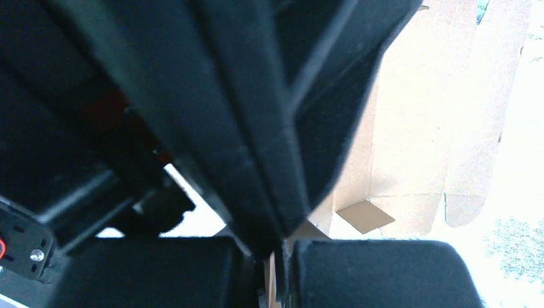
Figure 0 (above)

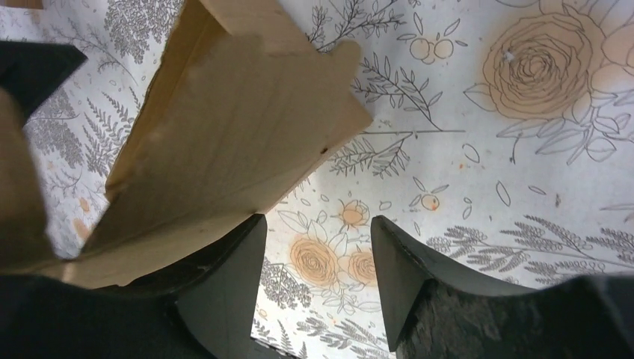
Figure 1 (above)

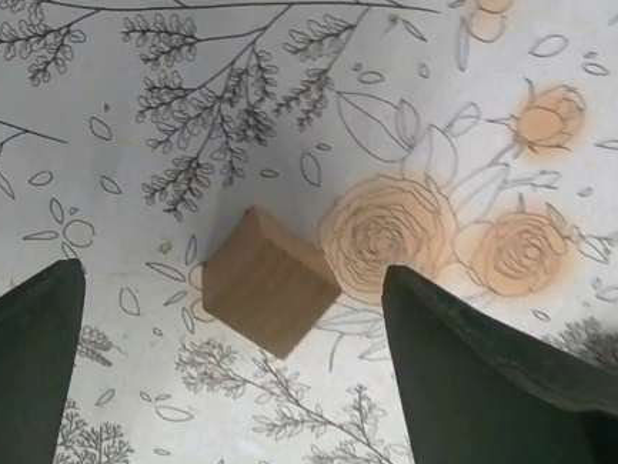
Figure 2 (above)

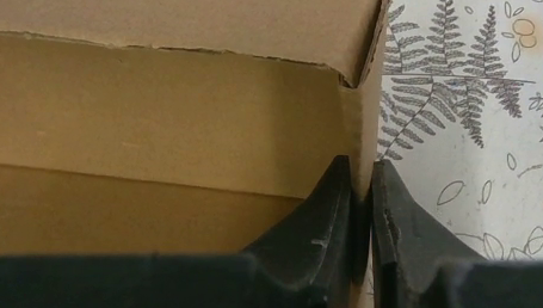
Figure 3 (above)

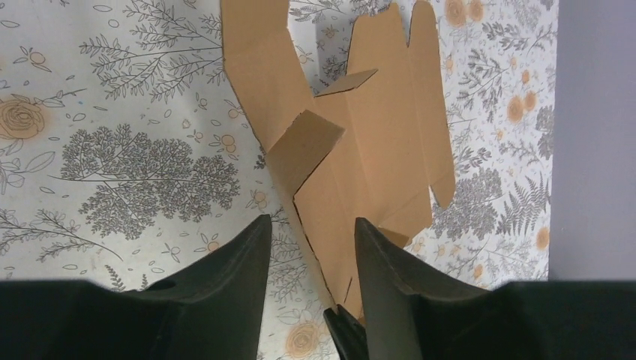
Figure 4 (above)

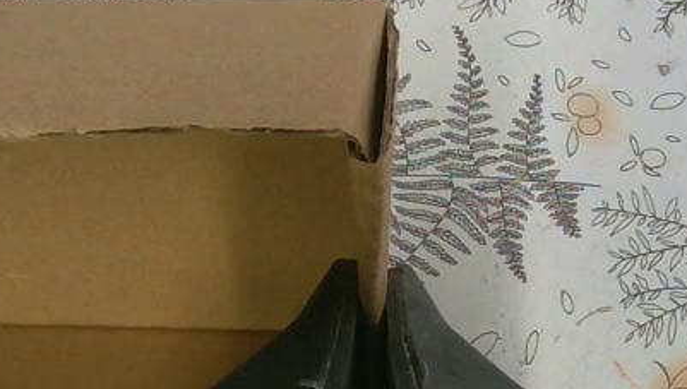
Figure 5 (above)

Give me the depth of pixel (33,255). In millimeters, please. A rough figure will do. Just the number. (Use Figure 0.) 340
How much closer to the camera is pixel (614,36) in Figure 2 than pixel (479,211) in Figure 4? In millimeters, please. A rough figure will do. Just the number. 298
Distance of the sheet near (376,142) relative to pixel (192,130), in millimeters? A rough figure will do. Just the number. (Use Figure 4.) 191
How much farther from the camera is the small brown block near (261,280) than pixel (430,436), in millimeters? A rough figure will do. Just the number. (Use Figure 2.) 27
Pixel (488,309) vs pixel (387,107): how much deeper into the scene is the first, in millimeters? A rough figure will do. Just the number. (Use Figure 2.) 26
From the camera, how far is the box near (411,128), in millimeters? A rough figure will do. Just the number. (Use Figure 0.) 291
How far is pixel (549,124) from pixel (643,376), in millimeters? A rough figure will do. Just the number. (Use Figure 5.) 72
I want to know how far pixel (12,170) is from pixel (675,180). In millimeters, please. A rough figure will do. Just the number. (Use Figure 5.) 167
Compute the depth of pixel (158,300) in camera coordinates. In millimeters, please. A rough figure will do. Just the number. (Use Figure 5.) 180
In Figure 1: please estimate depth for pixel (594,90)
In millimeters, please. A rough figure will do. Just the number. 124
